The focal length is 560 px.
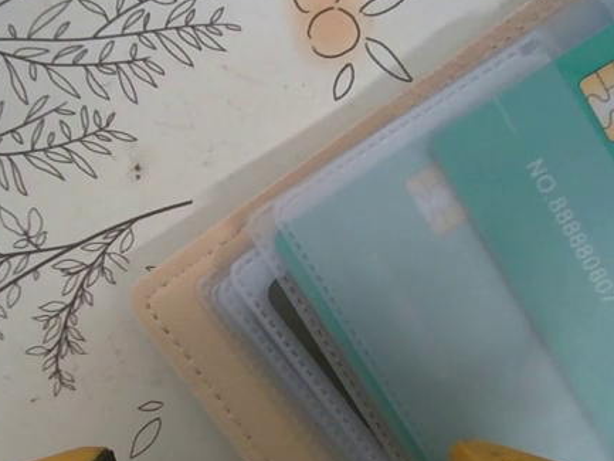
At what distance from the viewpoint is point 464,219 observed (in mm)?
95

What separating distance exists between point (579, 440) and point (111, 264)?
0.292ft

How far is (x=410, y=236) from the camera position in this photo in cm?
9.4

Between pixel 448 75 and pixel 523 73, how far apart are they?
0.013 metres

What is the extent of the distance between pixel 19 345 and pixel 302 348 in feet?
0.176

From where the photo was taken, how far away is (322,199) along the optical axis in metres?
0.094

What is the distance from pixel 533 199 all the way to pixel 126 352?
7.7 centimetres

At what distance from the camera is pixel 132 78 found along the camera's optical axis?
10.2cm

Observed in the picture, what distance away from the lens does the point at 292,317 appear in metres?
0.095

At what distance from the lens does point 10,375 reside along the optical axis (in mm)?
100

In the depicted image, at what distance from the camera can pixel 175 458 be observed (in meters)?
0.103

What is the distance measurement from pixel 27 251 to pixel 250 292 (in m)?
0.043

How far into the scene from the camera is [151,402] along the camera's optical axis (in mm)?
102

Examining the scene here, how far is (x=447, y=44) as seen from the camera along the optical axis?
0.353 feet

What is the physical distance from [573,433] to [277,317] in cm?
5.5

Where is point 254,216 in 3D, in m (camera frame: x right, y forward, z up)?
(-0.010, 0.102, 0.002)

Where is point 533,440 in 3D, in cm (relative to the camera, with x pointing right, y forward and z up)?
(3.9, 9.7, -3.6)

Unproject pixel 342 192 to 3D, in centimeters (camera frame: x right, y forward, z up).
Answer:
(0.6, 9.4, 0.6)
